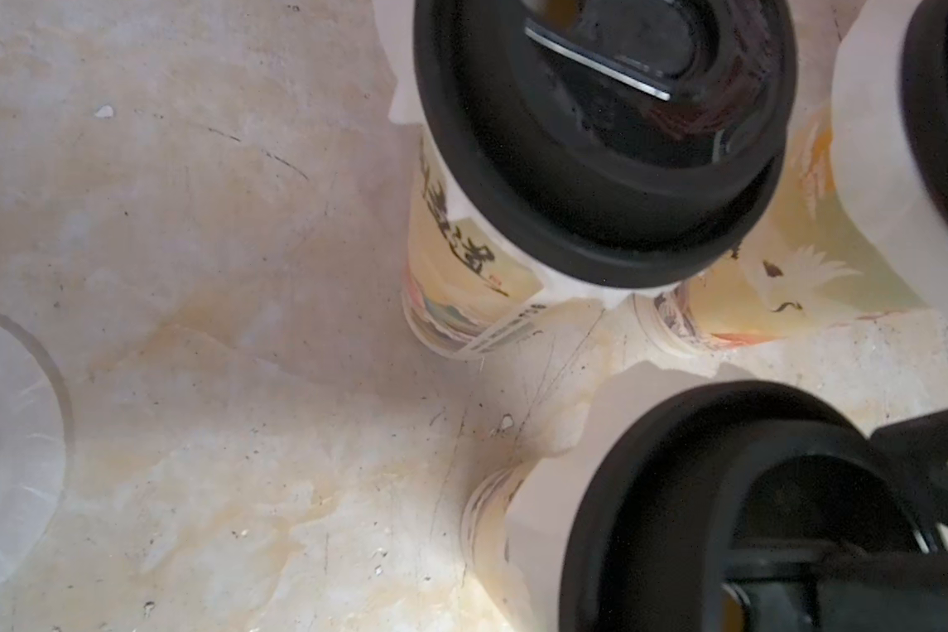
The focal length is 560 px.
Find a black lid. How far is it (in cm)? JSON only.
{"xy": [604, 102], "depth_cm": 10.3}
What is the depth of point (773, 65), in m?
0.117
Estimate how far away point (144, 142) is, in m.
0.249
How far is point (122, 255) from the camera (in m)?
0.240
